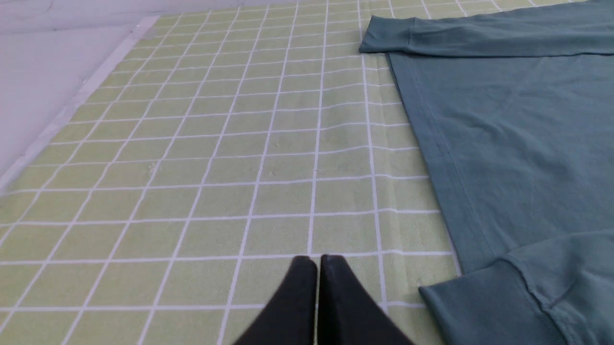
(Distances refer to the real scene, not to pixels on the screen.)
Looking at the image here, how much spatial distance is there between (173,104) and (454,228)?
1.121 feet

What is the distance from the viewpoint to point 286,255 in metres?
0.303

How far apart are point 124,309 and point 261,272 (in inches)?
3.55

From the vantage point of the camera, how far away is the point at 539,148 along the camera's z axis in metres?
0.363

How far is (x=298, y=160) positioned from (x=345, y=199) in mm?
69

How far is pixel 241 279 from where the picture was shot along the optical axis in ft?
0.955

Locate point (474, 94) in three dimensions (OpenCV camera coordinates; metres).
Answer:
(0.168, -0.085, 0.442)

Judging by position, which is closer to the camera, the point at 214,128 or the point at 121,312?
the point at 121,312

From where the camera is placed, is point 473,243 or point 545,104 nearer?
point 473,243

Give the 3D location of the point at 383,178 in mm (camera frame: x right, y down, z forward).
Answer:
(61, 1, 355)

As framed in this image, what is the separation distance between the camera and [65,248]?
332mm

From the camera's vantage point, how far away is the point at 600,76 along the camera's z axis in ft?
1.416

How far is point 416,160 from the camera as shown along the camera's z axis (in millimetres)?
370

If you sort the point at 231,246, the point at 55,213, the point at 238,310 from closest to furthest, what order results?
the point at 238,310, the point at 231,246, the point at 55,213

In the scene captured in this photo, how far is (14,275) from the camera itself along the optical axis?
0.316 metres

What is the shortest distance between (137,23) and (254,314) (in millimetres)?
628

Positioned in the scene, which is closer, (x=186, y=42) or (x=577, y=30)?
(x=577, y=30)

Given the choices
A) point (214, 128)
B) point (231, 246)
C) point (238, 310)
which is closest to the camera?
point (238, 310)

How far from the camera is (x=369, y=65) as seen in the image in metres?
0.522

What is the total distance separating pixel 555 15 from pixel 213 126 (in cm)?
44.8

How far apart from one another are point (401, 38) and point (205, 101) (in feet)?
0.856

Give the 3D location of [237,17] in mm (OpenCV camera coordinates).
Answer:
(-117, -262, 707)

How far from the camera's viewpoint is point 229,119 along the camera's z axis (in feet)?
1.503
